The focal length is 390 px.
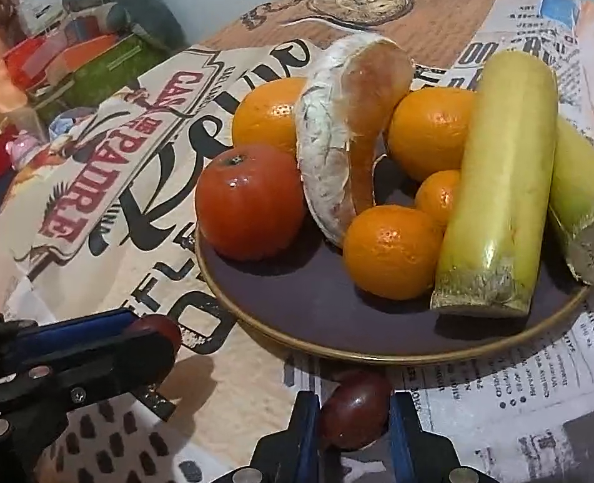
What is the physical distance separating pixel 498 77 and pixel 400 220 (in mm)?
73

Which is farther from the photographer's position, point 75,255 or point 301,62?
point 301,62

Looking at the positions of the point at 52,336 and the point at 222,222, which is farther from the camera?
the point at 222,222

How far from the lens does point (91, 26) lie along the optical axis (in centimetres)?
118.4

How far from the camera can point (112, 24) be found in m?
1.209

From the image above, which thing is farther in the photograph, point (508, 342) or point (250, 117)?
point (250, 117)

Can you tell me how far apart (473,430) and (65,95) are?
1.582m

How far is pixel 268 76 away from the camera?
33.1 centimetres

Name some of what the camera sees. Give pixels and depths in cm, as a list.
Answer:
- plate [330,309]: 14.6 cm

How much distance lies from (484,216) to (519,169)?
0.022 metres

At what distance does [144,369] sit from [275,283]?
2.60 inches

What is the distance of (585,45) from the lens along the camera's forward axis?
26.0cm

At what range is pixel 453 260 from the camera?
110 millimetres

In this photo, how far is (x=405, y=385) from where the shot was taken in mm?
120

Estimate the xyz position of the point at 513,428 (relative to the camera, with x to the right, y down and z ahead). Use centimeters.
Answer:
(7.0, 5.9, 10.0)

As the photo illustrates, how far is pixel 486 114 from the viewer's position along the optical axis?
0.127 metres

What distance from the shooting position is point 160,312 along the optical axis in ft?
0.597

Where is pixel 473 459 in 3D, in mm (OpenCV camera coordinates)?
(54, 66, 96)
